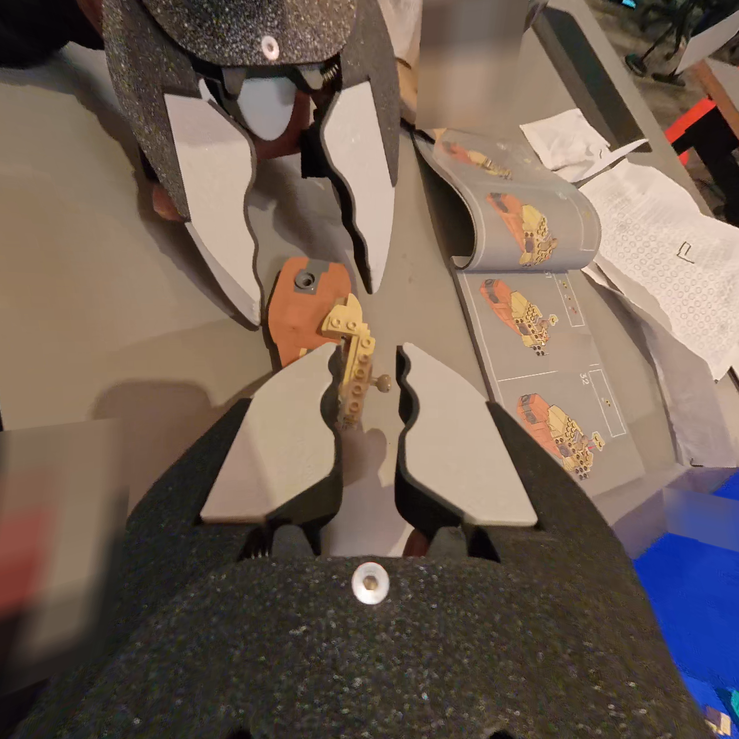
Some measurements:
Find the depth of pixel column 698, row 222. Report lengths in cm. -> 31.8 centimeters or so.
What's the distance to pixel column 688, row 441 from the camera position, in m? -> It's about 0.271 meters away.
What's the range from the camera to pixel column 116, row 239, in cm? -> Depth: 16.6 centimeters.
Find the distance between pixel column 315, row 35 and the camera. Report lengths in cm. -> 11.3 centimeters or so.
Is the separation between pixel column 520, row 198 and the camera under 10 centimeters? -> No.
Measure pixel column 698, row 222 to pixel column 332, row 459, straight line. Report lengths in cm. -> Roughly 45.7 centimeters in a straight line.
